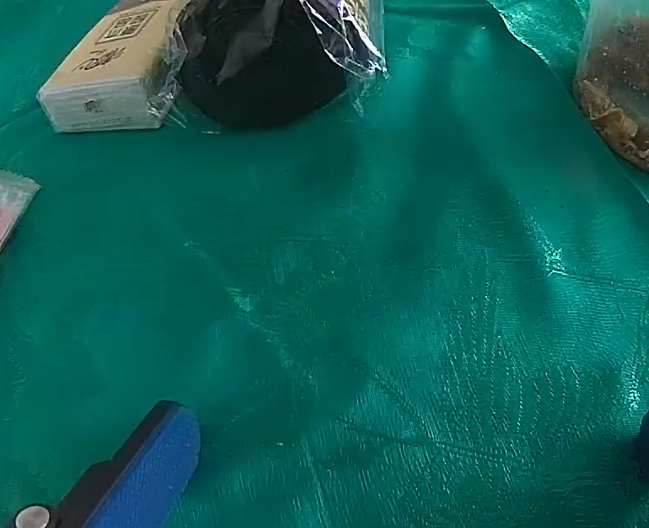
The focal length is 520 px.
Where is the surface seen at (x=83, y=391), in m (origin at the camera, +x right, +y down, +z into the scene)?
(-0.070, 0.036, 0.135)

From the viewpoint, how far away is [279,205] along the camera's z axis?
162 millimetres

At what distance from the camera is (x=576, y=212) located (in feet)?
0.470

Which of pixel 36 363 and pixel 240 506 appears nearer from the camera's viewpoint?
pixel 240 506

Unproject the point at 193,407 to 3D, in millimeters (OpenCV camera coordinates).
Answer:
(-35, 36, 128)

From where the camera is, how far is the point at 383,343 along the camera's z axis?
130 millimetres

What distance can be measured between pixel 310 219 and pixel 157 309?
5.3 cm

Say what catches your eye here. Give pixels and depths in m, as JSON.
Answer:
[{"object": "small box", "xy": [110, 75], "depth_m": 0.185}, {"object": "green tablecloth", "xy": [410, 269], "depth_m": 0.141}]

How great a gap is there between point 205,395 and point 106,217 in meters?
0.082

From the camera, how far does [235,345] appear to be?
136 millimetres

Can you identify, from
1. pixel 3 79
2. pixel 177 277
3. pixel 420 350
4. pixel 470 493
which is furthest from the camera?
pixel 3 79

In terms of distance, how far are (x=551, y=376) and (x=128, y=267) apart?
129mm

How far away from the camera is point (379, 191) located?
0.159m

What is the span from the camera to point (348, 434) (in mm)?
118

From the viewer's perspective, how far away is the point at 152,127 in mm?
197

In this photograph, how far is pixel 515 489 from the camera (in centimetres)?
10.4

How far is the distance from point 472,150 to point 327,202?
5.1 cm

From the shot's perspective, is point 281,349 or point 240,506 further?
point 281,349
